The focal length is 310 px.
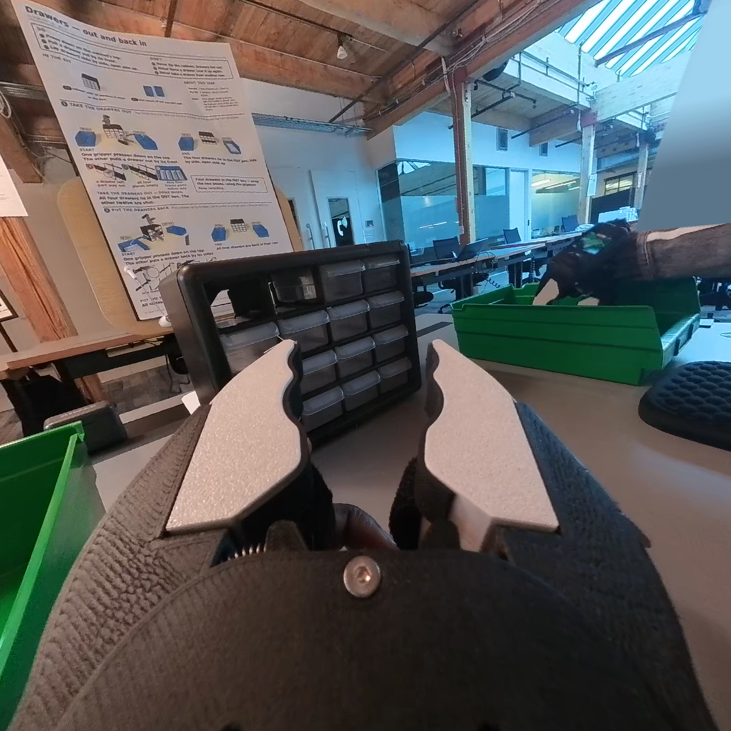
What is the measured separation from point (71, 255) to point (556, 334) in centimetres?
579.4

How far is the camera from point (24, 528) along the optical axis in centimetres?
25.7

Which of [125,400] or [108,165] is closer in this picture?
[108,165]

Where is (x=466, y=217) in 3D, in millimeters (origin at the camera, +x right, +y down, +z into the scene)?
(1500, -2189, 4550)

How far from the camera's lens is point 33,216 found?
407.9cm

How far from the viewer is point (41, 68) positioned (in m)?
0.414

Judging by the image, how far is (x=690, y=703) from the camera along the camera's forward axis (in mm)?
40

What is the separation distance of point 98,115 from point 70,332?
2.282m

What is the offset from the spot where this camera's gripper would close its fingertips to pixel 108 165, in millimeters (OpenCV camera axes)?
(-376, -283, 306)

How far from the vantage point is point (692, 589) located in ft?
0.551

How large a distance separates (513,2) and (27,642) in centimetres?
547.6

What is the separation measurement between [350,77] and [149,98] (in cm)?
543.8

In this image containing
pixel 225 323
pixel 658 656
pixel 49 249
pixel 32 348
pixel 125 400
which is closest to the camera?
pixel 658 656

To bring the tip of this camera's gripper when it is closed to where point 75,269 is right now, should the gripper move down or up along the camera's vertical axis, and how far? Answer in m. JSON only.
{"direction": "up", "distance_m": 1.275}

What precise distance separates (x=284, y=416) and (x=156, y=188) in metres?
0.578

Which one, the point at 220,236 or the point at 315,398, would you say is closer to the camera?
the point at 315,398

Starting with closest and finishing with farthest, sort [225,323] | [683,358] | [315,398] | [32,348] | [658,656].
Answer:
[658,656]
[225,323]
[315,398]
[683,358]
[32,348]

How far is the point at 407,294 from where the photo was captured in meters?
0.405

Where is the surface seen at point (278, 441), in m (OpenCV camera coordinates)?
(-0.022, 0.019, 0.079)

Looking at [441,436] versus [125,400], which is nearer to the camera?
[441,436]

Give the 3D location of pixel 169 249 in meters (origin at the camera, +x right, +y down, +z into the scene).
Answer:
(-0.311, -0.184, 0.486)

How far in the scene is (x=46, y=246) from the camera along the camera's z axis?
4014 millimetres

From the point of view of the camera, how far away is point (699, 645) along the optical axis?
0.479 feet

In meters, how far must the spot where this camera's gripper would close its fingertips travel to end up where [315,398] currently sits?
0.220

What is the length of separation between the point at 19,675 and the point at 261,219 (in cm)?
60.9

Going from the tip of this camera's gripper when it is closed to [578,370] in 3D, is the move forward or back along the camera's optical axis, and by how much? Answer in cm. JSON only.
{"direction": "forward", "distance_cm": 28.1}

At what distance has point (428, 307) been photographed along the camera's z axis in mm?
4911
